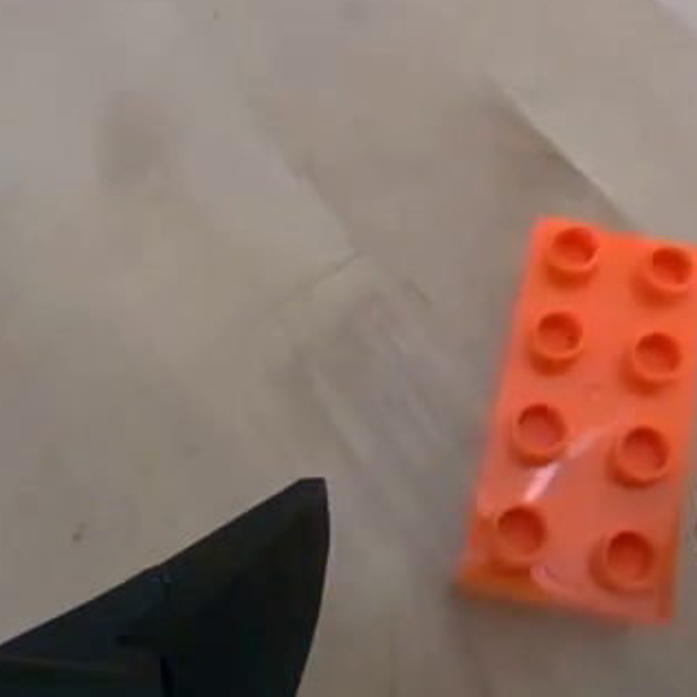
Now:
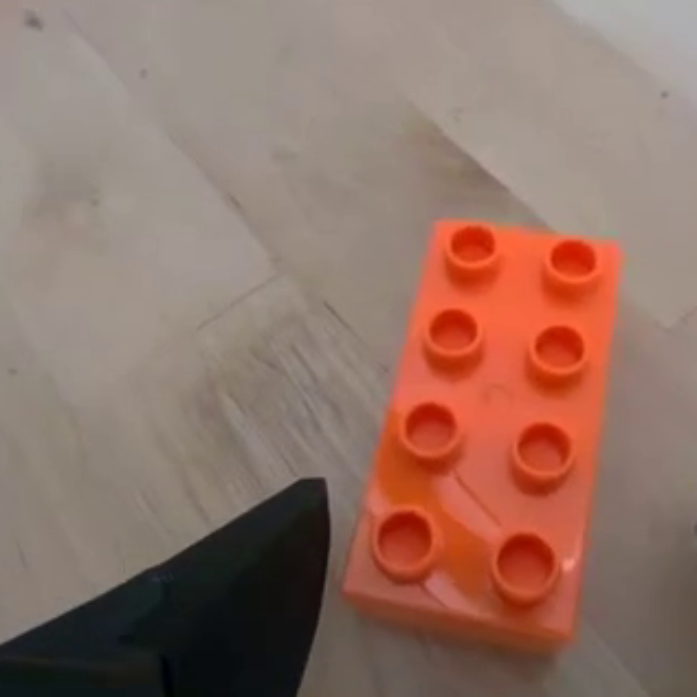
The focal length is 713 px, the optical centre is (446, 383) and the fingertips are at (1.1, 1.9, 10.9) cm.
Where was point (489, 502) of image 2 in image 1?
[592, 499]
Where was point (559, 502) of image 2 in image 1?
[656, 501]
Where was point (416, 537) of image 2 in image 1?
[524, 531]
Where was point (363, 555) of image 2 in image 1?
[470, 548]
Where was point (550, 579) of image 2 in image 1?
[650, 573]
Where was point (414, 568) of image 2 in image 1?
[522, 560]
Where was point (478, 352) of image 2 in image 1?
[581, 355]
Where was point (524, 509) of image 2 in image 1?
[625, 507]
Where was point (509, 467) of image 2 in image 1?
[610, 466]
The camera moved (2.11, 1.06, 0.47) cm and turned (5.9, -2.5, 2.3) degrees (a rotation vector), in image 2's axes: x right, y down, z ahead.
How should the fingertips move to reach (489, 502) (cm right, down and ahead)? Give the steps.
Match in image 1: (592, 499)
Lens distortion: small
Corrected for the turn = (592, 499) rotated by (-5.9, 2.5, -2.3) degrees = (635, 571)
Shift in x = 635 − 489 = 146 px
Pixels from centre = 635 − 446 = 189 px
Depth = (focal length × move right − pixels from centre × move ahead) / shift = (713 × 2.11 − 189 × 0.47) / 146 = (1504.43 − 88.83) / 146 = 1415.6 / 146 = 9.7 cm
Right of the camera = (x − centre x) × depth / focal length = (489 − 446) × 9.7 / 713 = 0.6 cm
Down from the camera = (y − centre y) × depth / focal length = (502 − 383) × 9.7 / 713 = 1.6 cm
Offset = (right, down, depth) − fingertips = (0.6, 1.6, 9.7) − (1.1, 1.9, 10.9) = (-0.5, -0.3, -1.2) cm
Between the fingers? yes
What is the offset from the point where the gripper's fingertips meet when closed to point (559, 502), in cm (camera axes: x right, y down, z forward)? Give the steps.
Match in image 1: (656, 501)
Lens distortion: small
Corrected for the turn = (656, 501) rotated by (-5.9, 2.5, -2.3) degrees = (702, 571)
Shift in x = 702 − 559 = 143 px
Pixels from centre = 702 − 446 = 256 px
Depth = (focal length × move right − pixels from centre × move ahead) / shift = (713 × 2.11 − 256 × 0.47) / 143 = (1504.43 − 120.32) / 143 = 1384.11 / 143 = 9.7 cm
Right of the camera = (x − centre x) × depth / focal length = (559 − 446) × 9.7 / 713 = 1.5 cm
Down from the camera = (y − centre y) × depth / focal length = (502 − 383) × 9.7 / 713 = 1.6 cm
Offset = (right, down, depth) − fingertips = (1.5, 1.6, 9.7) − (1.1, 1.9, 10.9) = (0.4, -0.3, -1.2) cm
Between the fingers? yes
